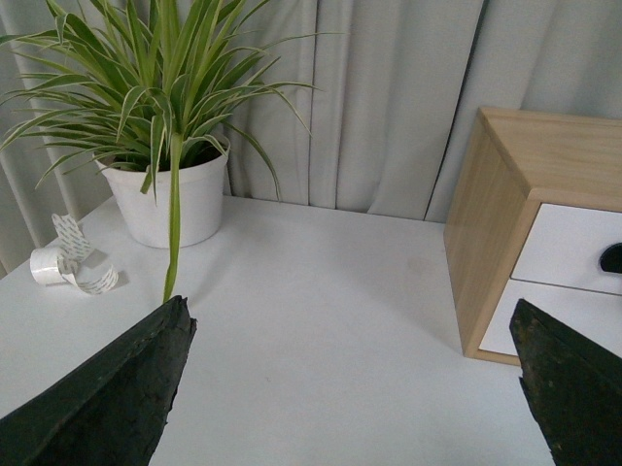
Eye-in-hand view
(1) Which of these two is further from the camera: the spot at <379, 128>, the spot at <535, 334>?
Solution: spot at <379, 128>
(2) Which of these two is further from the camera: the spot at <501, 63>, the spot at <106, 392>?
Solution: spot at <501, 63>
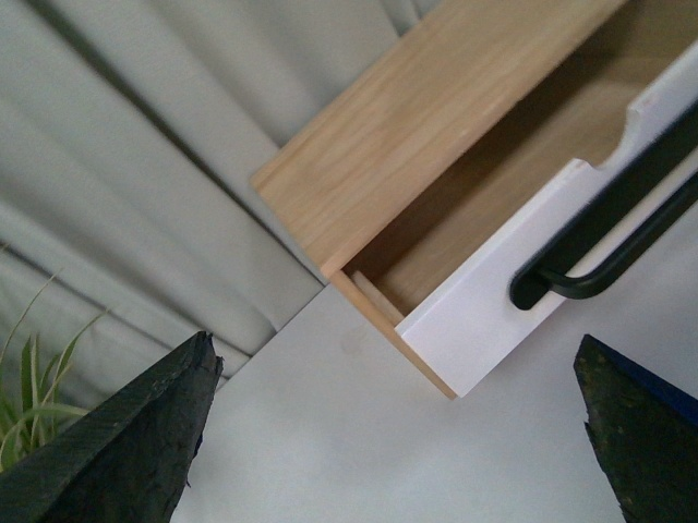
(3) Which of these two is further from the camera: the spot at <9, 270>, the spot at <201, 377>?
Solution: spot at <9, 270>
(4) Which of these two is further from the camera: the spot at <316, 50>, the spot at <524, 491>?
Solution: spot at <316, 50>
